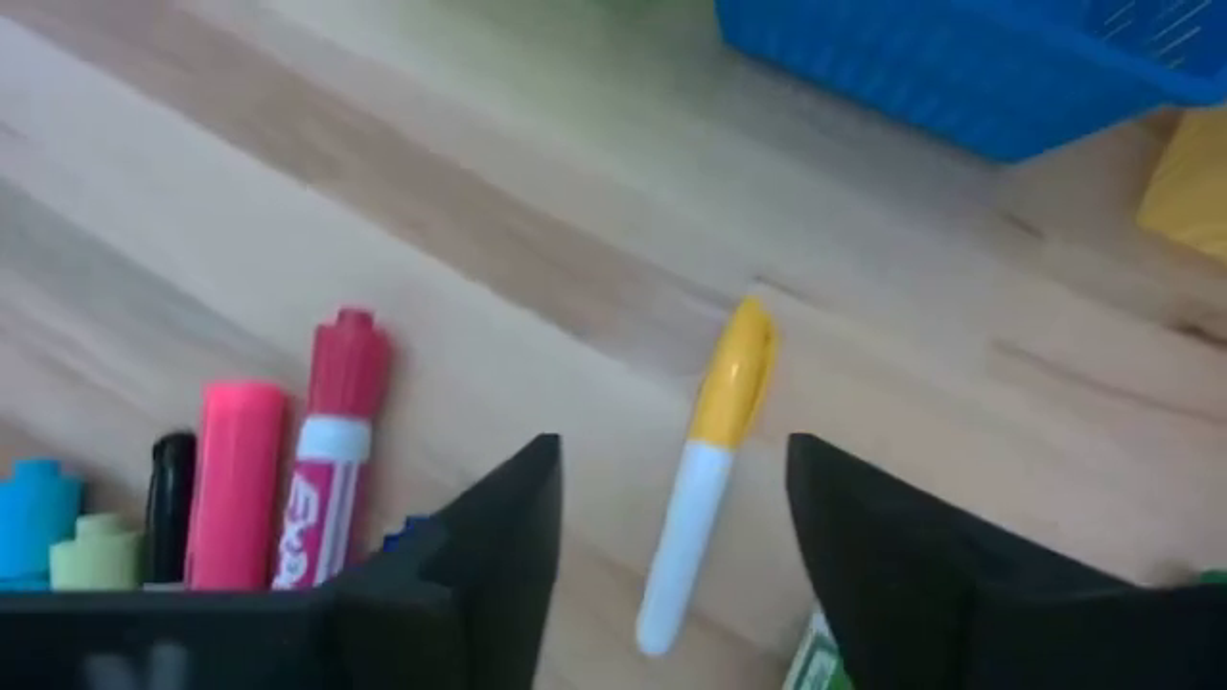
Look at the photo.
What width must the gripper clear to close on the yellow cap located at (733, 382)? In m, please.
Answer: 0.015 m
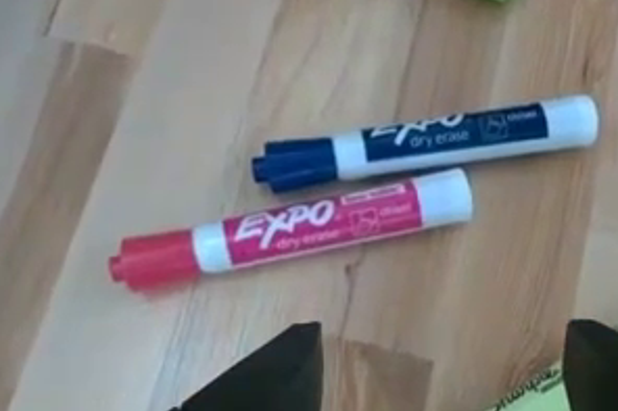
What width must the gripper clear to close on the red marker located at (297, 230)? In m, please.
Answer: 0.018 m
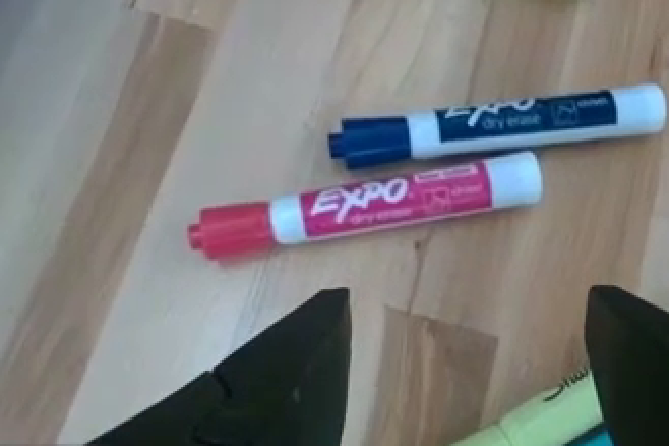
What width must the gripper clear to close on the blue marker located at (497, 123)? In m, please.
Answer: 0.017 m
